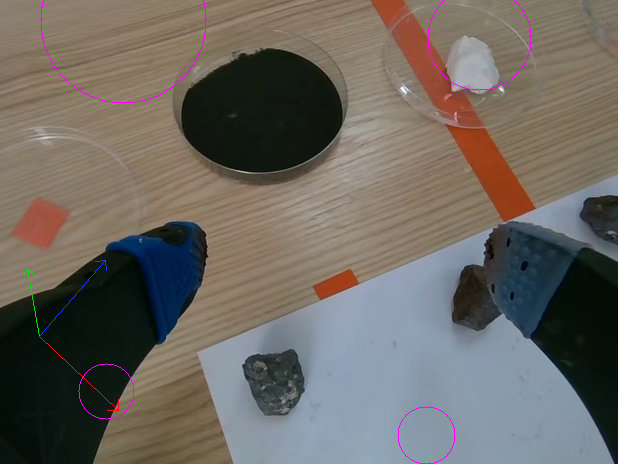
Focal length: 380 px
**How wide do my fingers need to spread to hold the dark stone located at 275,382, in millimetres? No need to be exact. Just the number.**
21

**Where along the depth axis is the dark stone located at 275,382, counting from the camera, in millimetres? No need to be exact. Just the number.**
140

